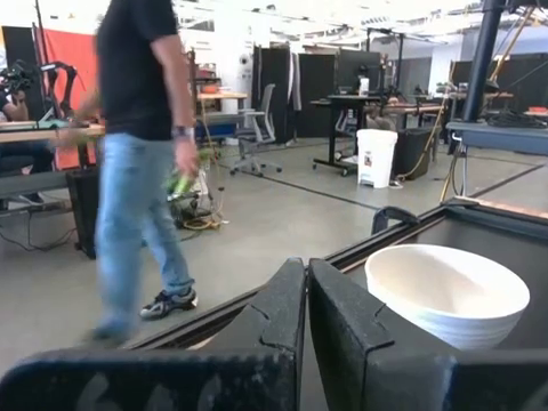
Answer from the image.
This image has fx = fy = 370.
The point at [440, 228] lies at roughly two feet from the camera.
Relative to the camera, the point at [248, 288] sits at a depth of seven feet.
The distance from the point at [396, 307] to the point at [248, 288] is six feet.
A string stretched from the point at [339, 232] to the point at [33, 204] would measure seven feet.
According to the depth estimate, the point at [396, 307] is one foot from the camera.
